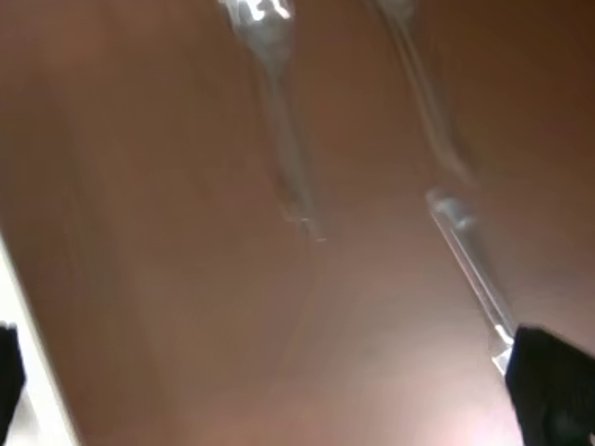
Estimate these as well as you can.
How far away along the pointing direction is the spoon handle seen at [437, 120] from the gripper fingertips, in centimetres? Tell me briefly.
Roughly 28.2 centimetres ahead of the tips.

What lateral correction lines the TCP up with the spoon handle seen at [437, 120], in centimetres? Tell me briefly.
Roughly 12.9 centimetres right for the spoon handle seen at [437, 120].

